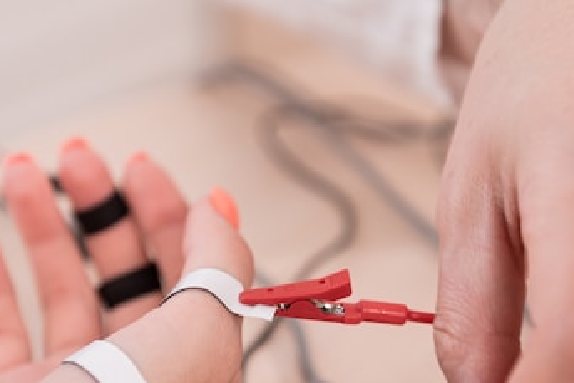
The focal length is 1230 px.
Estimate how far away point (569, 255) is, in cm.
31.0
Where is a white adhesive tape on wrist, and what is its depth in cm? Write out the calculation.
Location: (223, 291)
Endpoints: (184, 276), (273, 315)
Apparent size = sqrt((273 - 184)^2 + (315 - 276)^2) = 97 px
True size: about 3.1 cm
Distance = focal length * true size / apparent size = 1230 * 3.1 / 97 = 39.3 cm
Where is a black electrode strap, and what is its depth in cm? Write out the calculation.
Location: (131, 285)
Endpoints: (101, 298), (158, 275)
Apparent size = sqrt((158 - 101)^2 + (298 - 275)^2) = 61 px
True size: about 2.3 cm
Distance = focal length * true size / apparent size = 1230 * 2.3 / 61 = 46.4 cm
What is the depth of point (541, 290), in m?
0.314
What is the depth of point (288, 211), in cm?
53.1
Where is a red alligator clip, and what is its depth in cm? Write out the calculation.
Location: (327, 303)
Endpoints: (243, 291), (434, 316)
Apparent size = sqrt((434 - 243)^2 + (316 - 291)^2) = 193 px
True size: about 5.9 cm
Distance = focal length * true size / apparent size = 1230 * 5.9 / 193 = 37.6 cm
